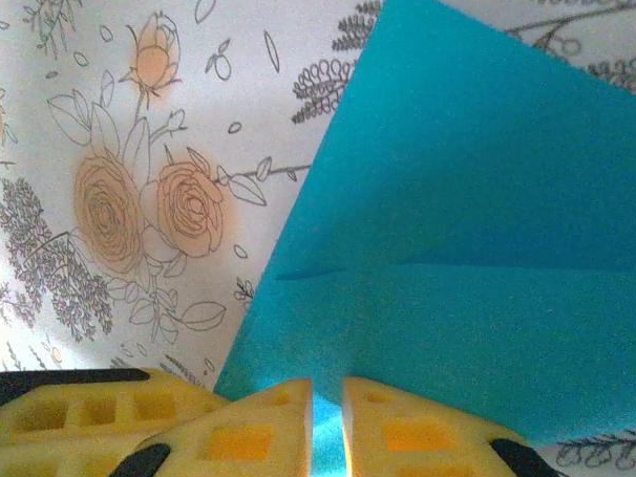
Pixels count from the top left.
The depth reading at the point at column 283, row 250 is 91 millimeters.
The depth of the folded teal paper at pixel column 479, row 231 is 66 millimeters.
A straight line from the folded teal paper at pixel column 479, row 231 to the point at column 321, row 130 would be 36 millimeters long.
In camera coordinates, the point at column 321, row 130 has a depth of 82 millimeters.
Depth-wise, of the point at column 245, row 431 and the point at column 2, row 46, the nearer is the point at column 245, row 431.
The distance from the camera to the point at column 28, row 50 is 137 millimeters.
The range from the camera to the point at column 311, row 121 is 83 millimeters.
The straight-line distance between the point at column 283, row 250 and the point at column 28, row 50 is 120 millimeters.
